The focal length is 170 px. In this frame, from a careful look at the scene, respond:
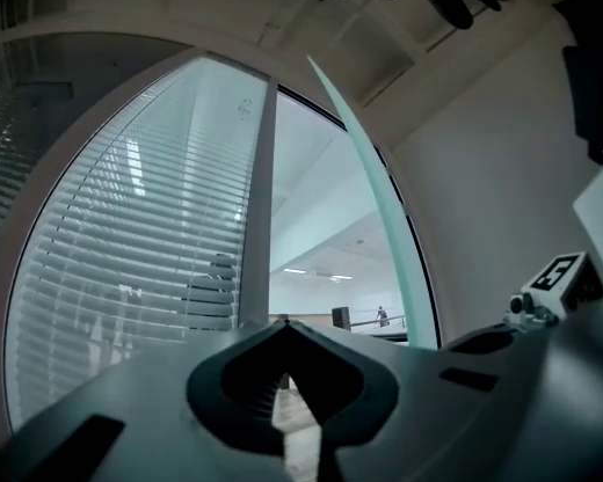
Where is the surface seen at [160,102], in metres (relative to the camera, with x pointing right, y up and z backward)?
(-0.400, 0.402, -0.328)

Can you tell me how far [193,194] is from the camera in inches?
12.00

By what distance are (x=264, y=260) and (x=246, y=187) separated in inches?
7.02

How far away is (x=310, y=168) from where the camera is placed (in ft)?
9.842

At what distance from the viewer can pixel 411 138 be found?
4.243 feet

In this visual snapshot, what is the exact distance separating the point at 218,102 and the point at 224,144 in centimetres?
23.3

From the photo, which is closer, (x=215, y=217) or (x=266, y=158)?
(x=215, y=217)

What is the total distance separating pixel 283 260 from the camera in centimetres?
318.2

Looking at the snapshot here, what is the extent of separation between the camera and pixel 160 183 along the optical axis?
27.2cm

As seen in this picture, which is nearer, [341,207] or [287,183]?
[341,207]

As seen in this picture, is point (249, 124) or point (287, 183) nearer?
point (249, 124)

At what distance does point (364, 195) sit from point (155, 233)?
6.572 feet

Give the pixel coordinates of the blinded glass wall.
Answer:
(139, 253)

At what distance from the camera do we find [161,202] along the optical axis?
264 mm

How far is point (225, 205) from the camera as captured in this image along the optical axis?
33.5cm

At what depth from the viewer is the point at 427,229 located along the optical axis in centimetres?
108.2

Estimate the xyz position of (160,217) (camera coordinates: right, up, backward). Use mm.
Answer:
(-249, 41, -254)

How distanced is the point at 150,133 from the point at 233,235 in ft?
1.096
